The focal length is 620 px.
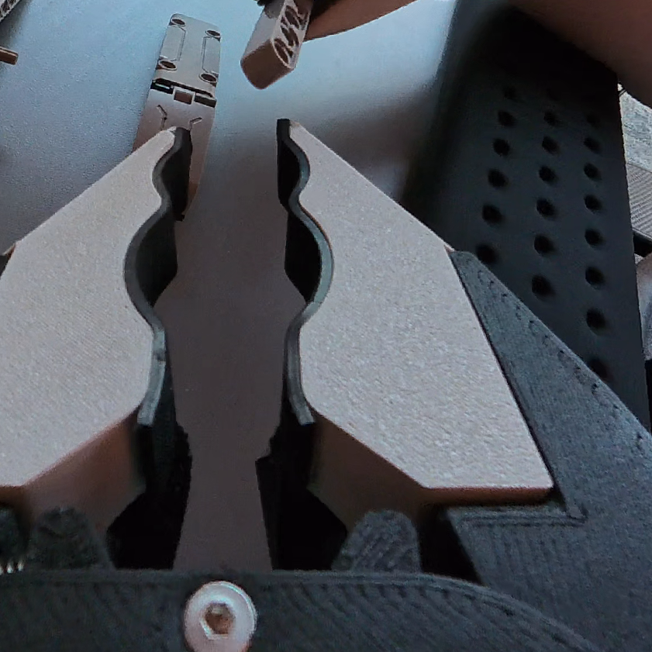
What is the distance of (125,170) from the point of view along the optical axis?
4.21 inches

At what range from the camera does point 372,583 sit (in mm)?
60

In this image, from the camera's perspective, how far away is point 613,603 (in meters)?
0.066

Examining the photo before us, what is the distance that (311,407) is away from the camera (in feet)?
0.249
